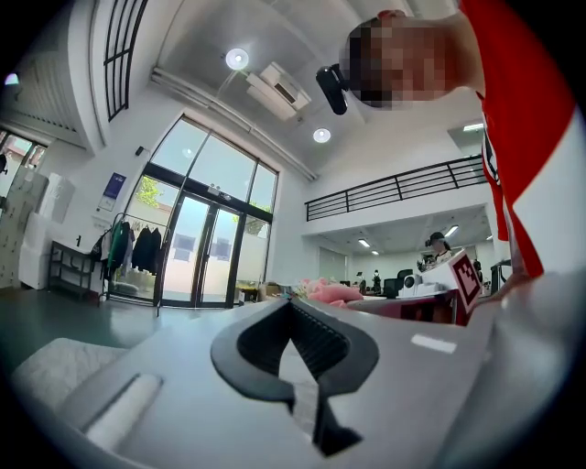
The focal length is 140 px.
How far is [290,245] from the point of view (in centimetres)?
414.3

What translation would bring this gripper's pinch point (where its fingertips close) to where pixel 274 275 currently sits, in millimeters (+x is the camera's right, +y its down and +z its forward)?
(-374, 1134, 3435)

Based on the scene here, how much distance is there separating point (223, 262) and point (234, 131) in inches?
133.61

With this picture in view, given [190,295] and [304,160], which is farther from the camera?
[304,160]

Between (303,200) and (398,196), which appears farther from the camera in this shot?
(303,200)

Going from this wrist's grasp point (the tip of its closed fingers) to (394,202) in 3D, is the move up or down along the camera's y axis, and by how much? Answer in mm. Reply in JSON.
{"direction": "up", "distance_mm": 727}

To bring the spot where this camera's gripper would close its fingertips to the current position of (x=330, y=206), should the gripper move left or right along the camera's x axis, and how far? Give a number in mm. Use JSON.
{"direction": "right", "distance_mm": 1328}

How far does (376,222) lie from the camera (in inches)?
121.18

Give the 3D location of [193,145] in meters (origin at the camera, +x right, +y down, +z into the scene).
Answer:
(-2.240, -2.029, 2.600)

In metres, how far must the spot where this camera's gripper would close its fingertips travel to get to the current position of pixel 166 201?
3.204

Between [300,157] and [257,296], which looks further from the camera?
[300,157]

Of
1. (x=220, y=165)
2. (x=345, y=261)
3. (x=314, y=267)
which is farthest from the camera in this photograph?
(x=345, y=261)

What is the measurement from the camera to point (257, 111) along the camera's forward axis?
3486 millimetres

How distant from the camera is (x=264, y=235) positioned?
151.09 inches

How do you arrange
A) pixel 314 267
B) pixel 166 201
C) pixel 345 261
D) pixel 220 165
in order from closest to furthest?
pixel 166 201 < pixel 220 165 < pixel 314 267 < pixel 345 261

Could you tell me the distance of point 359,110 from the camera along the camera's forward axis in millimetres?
3338

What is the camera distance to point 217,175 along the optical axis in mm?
3037

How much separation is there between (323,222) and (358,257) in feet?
12.928

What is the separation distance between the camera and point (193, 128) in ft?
8.483

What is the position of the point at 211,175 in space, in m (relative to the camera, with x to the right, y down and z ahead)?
(-1.810, -1.313, 2.931)

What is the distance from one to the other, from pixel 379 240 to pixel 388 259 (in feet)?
6.463

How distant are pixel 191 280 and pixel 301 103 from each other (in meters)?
4.866

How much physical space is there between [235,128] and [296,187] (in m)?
2.627

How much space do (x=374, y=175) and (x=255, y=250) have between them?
392.1cm

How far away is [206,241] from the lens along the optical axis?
2708mm

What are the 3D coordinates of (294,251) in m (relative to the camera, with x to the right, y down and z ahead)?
(0.193, 0.647, 4.211)

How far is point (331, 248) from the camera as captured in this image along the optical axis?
5.902 m
